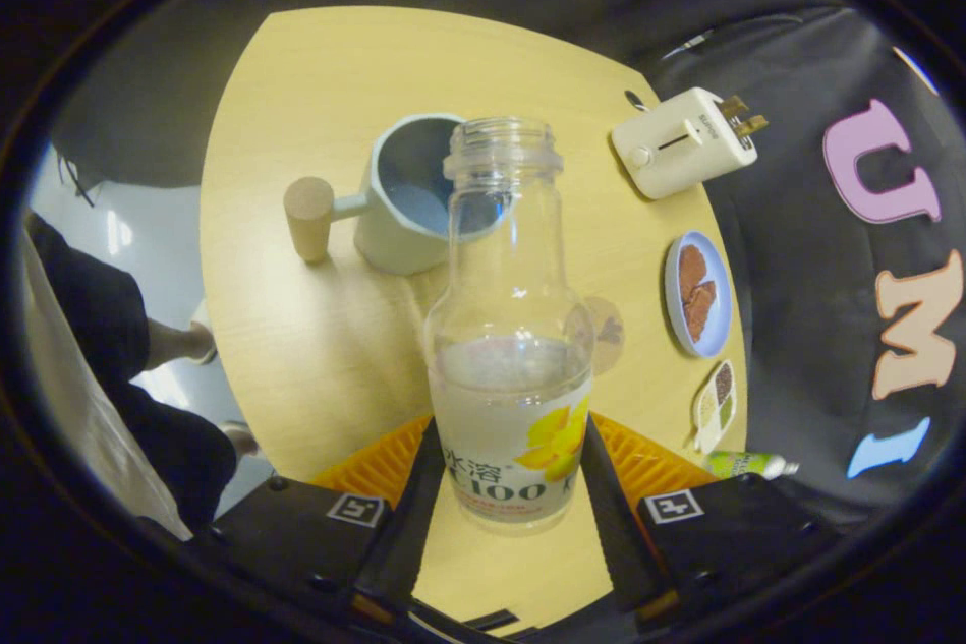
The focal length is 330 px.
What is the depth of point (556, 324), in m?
0.10
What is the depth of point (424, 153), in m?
0.20
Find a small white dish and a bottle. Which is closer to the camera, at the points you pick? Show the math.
Small white dish: at (706, 347), depth ≈ 41.6 cm
Bottle: at (507, 327), depth ≈ 9.5 cm
Comparison: 9.5 < 41.6
Answer: bottle
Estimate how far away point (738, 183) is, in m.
0.69
